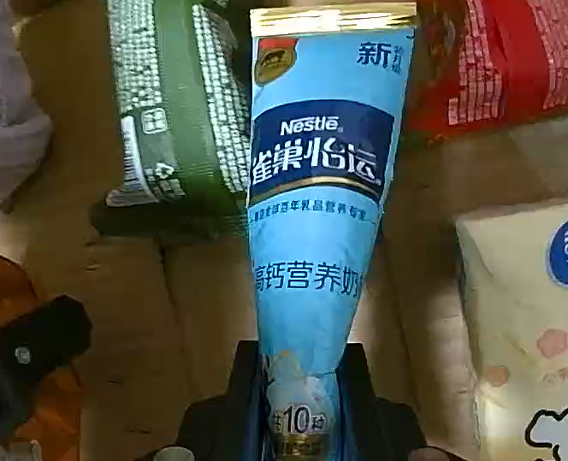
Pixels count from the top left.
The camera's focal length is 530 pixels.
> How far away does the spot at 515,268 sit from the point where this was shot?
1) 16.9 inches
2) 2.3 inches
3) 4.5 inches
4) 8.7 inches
3
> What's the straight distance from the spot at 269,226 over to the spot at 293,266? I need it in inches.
0.4 inches
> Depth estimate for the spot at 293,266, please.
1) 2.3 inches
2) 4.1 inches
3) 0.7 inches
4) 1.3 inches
2
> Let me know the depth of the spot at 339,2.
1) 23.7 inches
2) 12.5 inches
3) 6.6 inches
3
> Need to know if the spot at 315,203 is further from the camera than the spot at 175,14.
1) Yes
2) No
2
